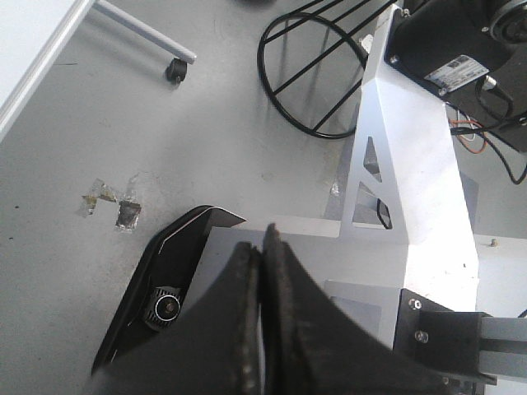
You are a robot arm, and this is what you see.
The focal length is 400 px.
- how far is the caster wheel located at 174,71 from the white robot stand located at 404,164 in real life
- 29.2 inches
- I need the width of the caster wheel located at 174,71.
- 2.0 inches
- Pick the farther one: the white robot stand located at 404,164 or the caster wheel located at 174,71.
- the caster wheel
